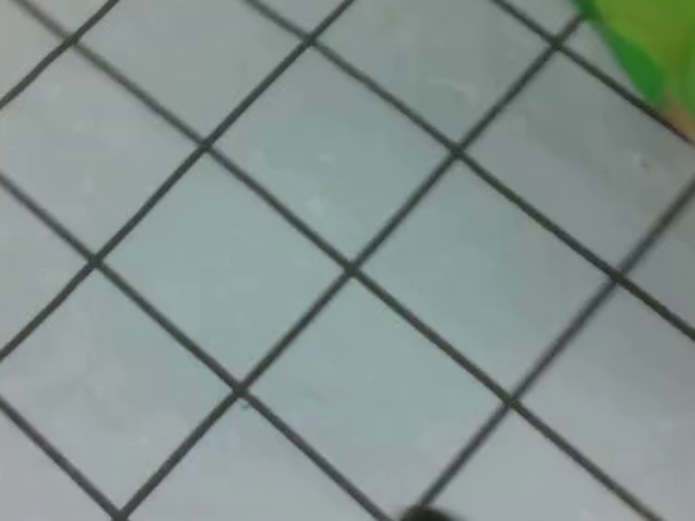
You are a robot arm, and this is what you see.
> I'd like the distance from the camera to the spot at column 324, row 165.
about 27.4 centimeters
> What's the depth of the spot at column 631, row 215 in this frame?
about 27.1 centimeters
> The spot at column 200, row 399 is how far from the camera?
about 25.4 centimeters
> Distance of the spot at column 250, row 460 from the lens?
about 25.0 centimeters
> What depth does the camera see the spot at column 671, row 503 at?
about 24.9 centimeters
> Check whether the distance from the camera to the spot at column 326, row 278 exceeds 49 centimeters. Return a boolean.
false
